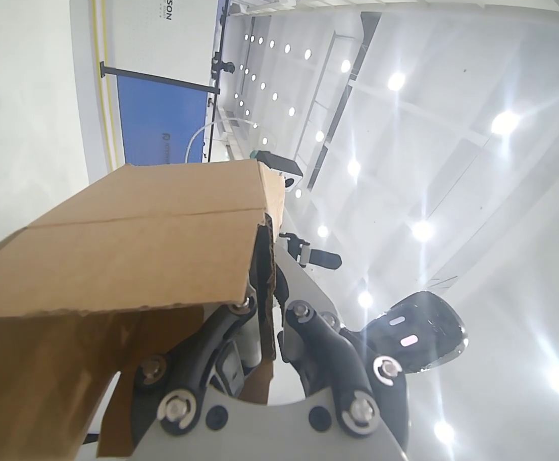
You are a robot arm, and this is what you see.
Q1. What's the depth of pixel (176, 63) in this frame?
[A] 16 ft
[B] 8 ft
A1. B

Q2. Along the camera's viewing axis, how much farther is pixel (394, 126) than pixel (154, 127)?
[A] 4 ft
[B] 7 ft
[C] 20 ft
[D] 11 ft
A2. B

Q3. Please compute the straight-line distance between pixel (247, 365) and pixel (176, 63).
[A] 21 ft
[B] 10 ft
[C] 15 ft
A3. B

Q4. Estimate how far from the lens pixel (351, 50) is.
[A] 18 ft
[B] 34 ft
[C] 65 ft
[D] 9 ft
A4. A

